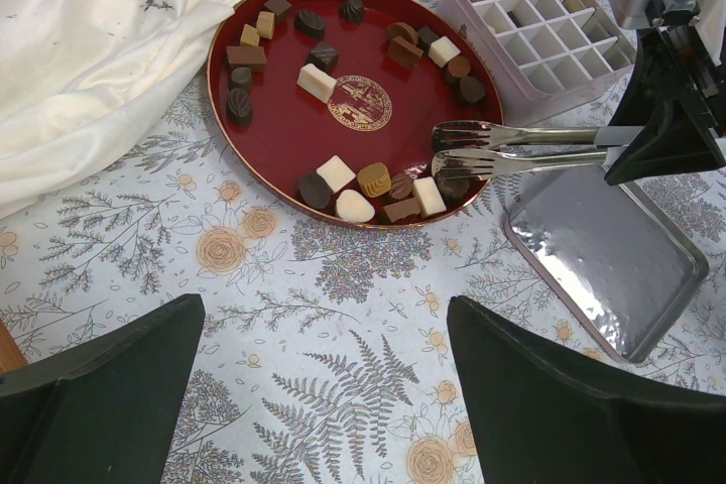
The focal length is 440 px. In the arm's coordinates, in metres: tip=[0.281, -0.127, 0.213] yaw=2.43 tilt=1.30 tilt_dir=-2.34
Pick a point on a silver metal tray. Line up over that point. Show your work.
Silver metal tray: at (607, 249)
Where the gripper would land: (270, 376)
Gap right in the picture ≈ 0.343 m
Gap up in the picture ≈ 0.138 m
Picture right, in the arm's axes = (cos(yaw), sin(yaw)) = (cos(2.43), sin(2.43)) = (-0.757, 0.653)
Picture up, in the arm's axes = (-sin(yaw), cos(yaw)) = (-0.653, -0.757)
Move = gap right * picture right + gap up * picture up = 0.343 * (-0.757, 0.653) + 0.138 * (-0.653, -0.757) = (-0.350, 0.120) m
New position = tip + move = (0.281, -0.127) + (-0.350, 0.120) = (-0.069, -0.007) m
Length of the move = sqrt((-0.350)^2 + 0.120^2) = 0.370 m
Already lined up (within 0.02 m)? 0.370 >= 0.02, so no
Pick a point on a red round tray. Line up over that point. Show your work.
Red round tray: at (295, 135)
Where the gripper would land: (270, 376)
Gap right in the picture ≈ 0.009 m
Gap up in the picture ≈ 0.219 m
Picture right, in the arm's axes = (cos(yaw), sin(yaw)) = (cos(2.43), sin(2.43)) = (-0.757, 0.653)
Picture up, in the arm's axes = (-sin(yaw), cos(yaw)) = (-0.653, -0.757)
Move = gap right * picture right + gap up * picture up = 0.009 * (-0.757, 0.653) + 0.219 * (-0.653, -0.757) = (-0.150, -0.160) m
New position = tip + move = (0.281, -0.127) + (-0.150, -0.160) = (0.131, -0.287) m
Length of the move = sqrt((-0.150)^2 + (-0.160)^2) = 0.219 m
Already lined up (within 0.02 m)? 0.219 >= 0.02, so no
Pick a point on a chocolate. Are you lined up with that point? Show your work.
Chocolate: at (310, 25)
Where the gripper would land: (270, 376)
Gap right in the picture ≈ 0.017 m
Gap up in the picture ≈ 0.351 m
Picture right, in the arm's axes = (cos(yaw), sin(yaw)) = (cos(2.43), sin(2.43)) = (-0.757, 0.653)
Picture up, in the arm's axes = (-sin(yaw), cos(yaw)) = (-0.653, -0.757)
Move = gap right * picture right + gap up * picture up = 0.017 * (-0.757, 0.653) + 0.351 * (-0.653, -0.757) = (-0.242, -0.255) m
New position = tip + move = (0.281, -0.127) + (-0.242, -0.255) = (0.039, -0.382) m
Length of the move = sqrt((-0.242)^2 + (-0.255)^2) = 0.352 m
Lined up (within 0.02 m)? 0.352 >= 0.02, so no
